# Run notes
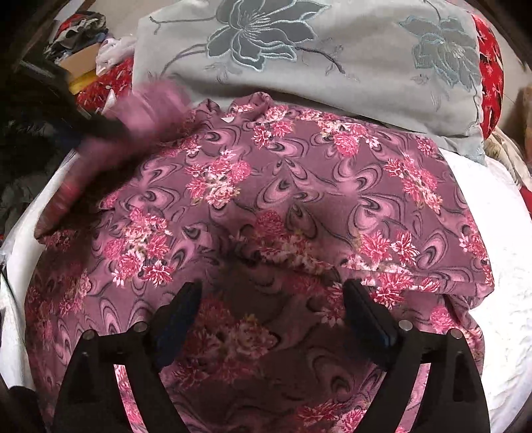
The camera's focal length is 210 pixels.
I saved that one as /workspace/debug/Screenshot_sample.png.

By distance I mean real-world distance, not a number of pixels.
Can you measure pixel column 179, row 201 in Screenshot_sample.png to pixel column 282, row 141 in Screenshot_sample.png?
About 10.7 centimeters apart.
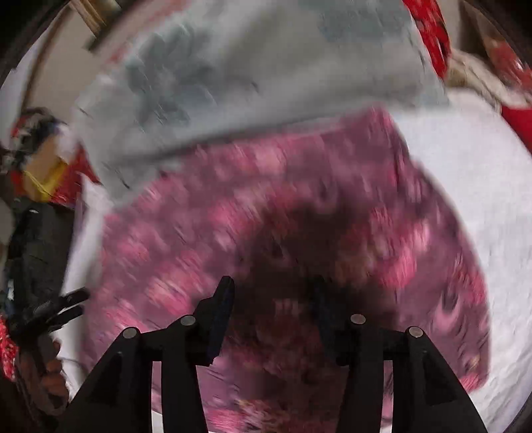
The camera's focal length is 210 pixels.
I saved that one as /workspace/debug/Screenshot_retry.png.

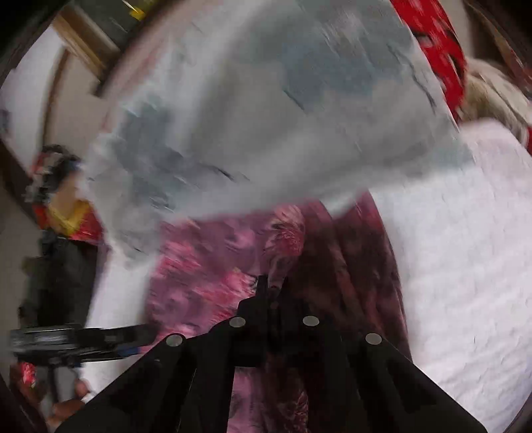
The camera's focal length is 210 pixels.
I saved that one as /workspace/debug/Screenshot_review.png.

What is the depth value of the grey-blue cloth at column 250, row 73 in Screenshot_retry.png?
Approximately 17.9 centimeters.
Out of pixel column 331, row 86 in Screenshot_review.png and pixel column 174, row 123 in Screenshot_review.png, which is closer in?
Should be pixel column 331, row 86 in Screenshot_review.png.
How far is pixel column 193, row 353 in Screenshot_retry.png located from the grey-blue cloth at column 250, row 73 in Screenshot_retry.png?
~24.6 centimeters
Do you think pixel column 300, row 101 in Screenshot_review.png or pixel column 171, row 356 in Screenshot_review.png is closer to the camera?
Should be pixel column 171, row 356 in Screenshot_review.png.
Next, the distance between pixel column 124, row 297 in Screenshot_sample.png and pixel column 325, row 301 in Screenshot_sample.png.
About 12.7 centimeters, straight-line.
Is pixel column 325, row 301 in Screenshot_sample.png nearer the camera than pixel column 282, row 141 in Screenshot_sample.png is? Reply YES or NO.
YES
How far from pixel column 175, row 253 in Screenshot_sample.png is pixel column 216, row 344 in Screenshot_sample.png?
approx 6.5 centimeters
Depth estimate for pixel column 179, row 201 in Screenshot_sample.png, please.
15.0 centimeters from the camera.
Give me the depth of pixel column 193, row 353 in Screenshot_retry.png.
I'd say 6.3 centimeters.
